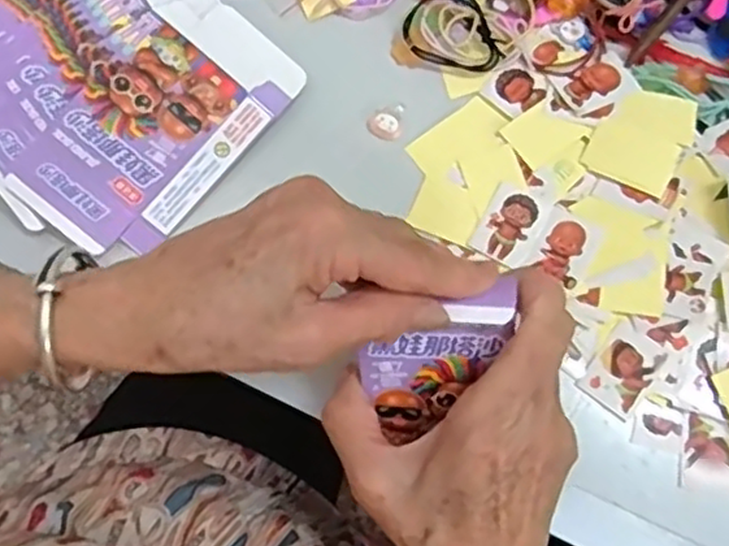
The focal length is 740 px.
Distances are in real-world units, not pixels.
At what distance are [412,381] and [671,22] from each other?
25.5 cm

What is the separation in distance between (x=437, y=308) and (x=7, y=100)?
10.14 inches

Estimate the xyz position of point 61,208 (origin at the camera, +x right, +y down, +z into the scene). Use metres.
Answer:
(-0.159, -0.034, 0.395)

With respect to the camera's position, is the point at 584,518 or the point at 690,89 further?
the point at 690,89

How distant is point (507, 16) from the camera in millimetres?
415

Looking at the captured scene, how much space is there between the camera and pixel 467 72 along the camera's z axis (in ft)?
1.36

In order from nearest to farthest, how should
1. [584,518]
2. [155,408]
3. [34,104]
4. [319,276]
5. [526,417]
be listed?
[319,276] → [526,417] → [584,518] → [34,104] → [155,408]

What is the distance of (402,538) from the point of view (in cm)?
30.4

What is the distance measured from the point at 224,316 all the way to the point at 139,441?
27.9 centimetres

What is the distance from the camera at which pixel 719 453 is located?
0.36m

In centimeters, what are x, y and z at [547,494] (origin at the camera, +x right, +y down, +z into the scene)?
(7.6, 9.1, 30.9)

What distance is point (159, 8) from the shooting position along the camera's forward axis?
40.3 cm

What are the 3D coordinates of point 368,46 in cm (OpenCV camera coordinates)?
(0.2, -13.2, 42.5)

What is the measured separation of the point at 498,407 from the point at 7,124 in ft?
0.95

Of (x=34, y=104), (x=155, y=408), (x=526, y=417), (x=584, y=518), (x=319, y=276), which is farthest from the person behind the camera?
(x=155, y=408)

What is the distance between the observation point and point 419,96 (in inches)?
16.42

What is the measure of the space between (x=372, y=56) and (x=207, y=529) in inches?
10.61

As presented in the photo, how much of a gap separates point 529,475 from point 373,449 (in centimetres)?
6.4

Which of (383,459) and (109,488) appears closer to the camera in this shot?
(383,459)

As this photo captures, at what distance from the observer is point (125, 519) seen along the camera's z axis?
0.39 meters

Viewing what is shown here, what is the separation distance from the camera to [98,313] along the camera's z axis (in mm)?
250

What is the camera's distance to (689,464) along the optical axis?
35.8 centimetres

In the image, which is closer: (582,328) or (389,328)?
(389,328)
